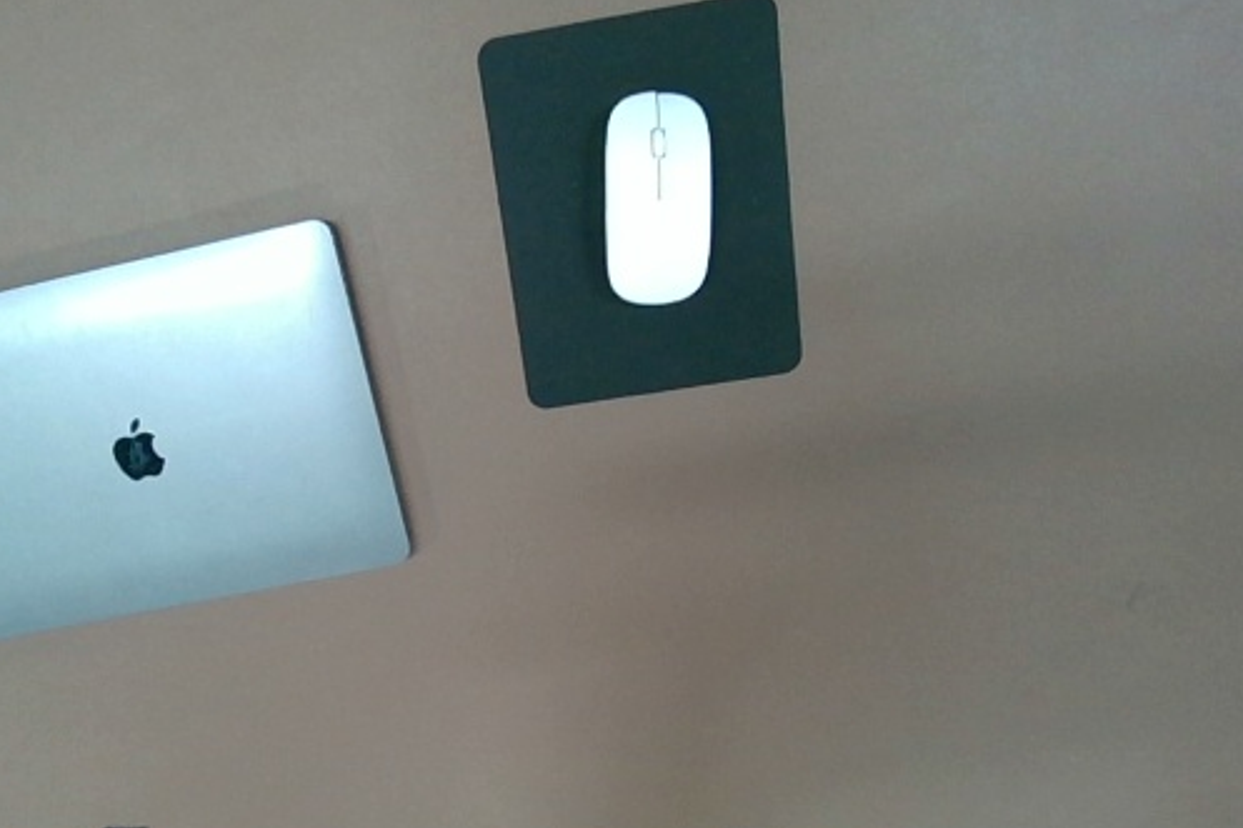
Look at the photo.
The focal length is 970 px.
> Do you know how wide the mouse @ (x=659, y=141) is? No need to be exact.
58 millimetres
> What's your best estimate of how long the mouse @ (x=659, y=141) is? No need to be exact.
113 millimetres
